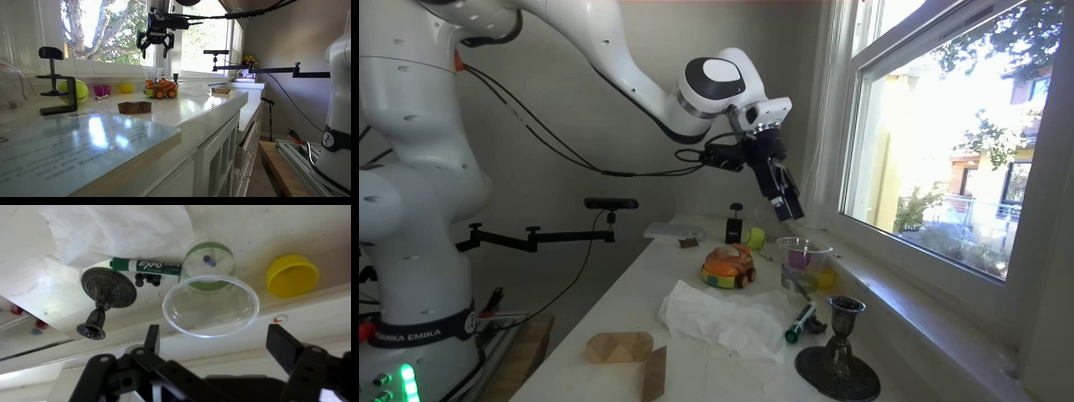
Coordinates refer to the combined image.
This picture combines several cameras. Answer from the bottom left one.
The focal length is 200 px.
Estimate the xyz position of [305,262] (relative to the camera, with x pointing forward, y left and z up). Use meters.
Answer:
(0.242, -0.154, 0.051)

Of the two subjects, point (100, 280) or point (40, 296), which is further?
point (40, 296)

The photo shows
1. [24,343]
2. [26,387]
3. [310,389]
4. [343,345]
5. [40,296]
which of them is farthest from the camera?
[24,343]

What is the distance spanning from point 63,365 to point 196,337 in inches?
13.22

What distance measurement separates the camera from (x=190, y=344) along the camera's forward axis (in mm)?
341

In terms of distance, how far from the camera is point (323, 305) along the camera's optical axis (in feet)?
0.79

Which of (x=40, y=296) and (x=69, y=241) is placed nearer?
(x=69, y=241)

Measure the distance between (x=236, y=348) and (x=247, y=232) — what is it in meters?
0.19

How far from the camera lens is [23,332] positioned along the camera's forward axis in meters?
0.97

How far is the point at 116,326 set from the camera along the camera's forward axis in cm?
45.1

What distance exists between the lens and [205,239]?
26.3 cm

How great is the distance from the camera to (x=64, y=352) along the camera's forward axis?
0.47 m

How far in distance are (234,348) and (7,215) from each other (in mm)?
378

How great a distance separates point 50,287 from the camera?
367 mm

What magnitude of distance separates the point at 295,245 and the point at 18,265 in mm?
416

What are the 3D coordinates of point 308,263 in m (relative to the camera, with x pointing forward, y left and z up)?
(0.241, -0.158, 0.050)

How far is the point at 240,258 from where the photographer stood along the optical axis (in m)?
0.28
